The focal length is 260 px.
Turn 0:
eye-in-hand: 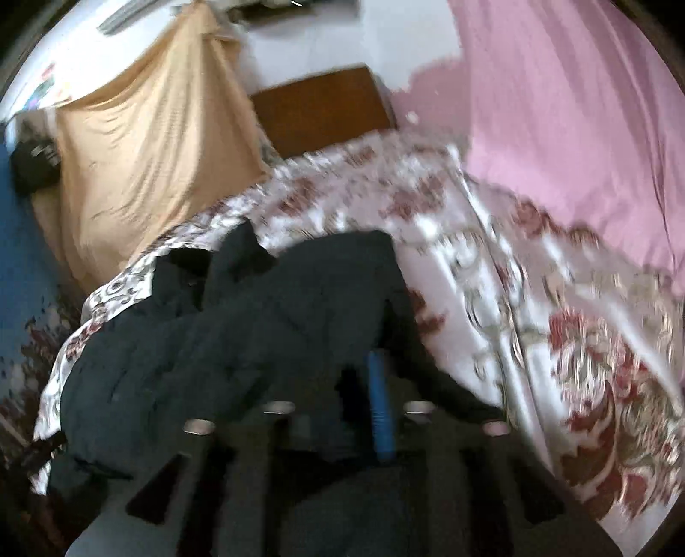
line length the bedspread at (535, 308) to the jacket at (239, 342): 0.245 meters.
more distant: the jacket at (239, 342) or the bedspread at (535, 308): The jacket.
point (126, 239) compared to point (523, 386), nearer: Point (523, 386).
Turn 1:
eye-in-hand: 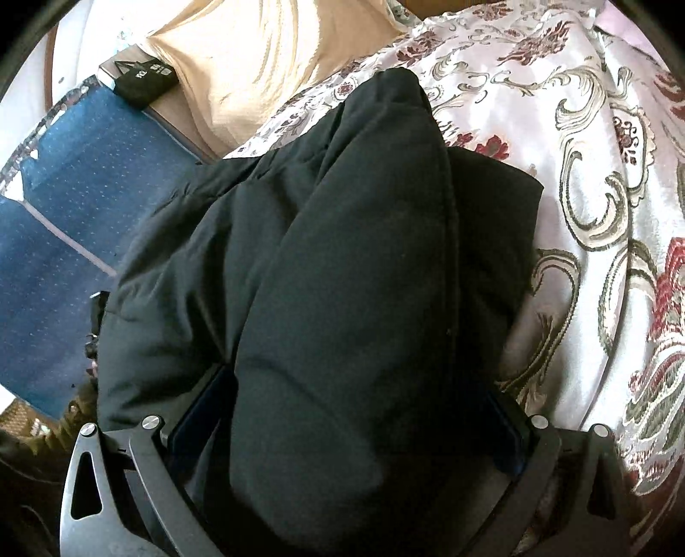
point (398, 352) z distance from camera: 0.070 meters.
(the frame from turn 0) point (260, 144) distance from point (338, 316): 1.350 meters.
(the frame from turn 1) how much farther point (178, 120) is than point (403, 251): 0.959 meters.
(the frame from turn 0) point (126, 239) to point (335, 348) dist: 1.117 meters.
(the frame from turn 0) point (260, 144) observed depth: 1.202 meters.
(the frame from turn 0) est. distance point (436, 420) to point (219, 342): 0.196 meters.
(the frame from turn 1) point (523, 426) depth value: 0.056 meters.
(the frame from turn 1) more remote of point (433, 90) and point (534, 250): Point (433, 90).
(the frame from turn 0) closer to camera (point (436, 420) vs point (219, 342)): Point (436, 420).
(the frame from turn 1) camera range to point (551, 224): 0.089 meters.
